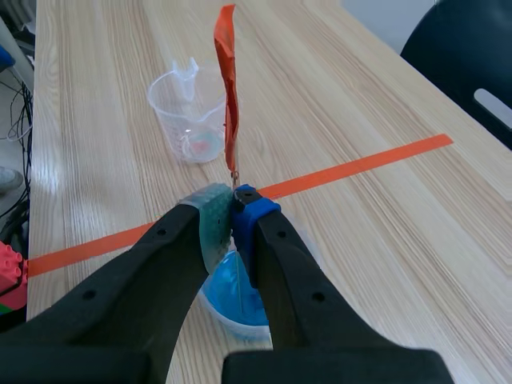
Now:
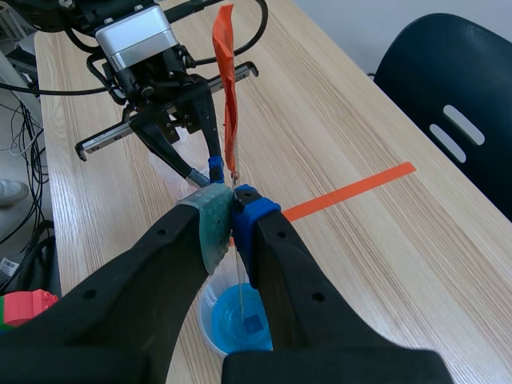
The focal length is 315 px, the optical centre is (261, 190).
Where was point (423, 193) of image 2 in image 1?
[463, 166]
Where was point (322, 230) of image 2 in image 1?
[346, 198]
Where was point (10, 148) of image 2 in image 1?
[8, 135]
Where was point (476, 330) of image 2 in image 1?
out of view
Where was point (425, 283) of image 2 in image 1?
[473, 264]
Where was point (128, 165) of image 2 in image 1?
[124, 121]
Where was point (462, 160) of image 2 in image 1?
hidden
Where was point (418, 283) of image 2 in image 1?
[465, 264]
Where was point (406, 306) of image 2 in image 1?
[451, 290]
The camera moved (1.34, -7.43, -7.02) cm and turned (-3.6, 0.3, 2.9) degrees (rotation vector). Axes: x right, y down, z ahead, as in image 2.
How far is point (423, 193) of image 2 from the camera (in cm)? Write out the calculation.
Same point in image 1: (463, 166)
Lens distortion: small
Without the rotation = (463, 166) rotated by (3.6, -0.3, -2.9) degrees = (460, 136)
Parallax in y = 136 - 193 = -57 px
Pixels from centre = 136 - 190 = -54 px
Depth = (focal length × move down - pixels from centre × move ahead) / parallax = (315 × (-7.43) - (-54) × (-7.02)) / (-57) = (-2340.45 - 379.08) / (-57) = -2719.53 / (-57) = 47.7 cm
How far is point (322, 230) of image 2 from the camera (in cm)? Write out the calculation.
Same point in image 1: (346, 198)
Lens distortion: small
Without the rotation = (346, 198) rotated by (3.6, -0.3, -2.9) degrees = (344, 174)
Parallax in y = 174 - 230 = -56 px
Pixels from centre = 174 - 190 = -16 px
Depth = (focal length × move down - pixels from centre × move ahead) / parallax = (315 × (-7.43) - (-16) × (-7.02)) / (-56) = (-2340.45 - 112.32) / (-56) = -2452.77 / (-56) = 43.8 cm
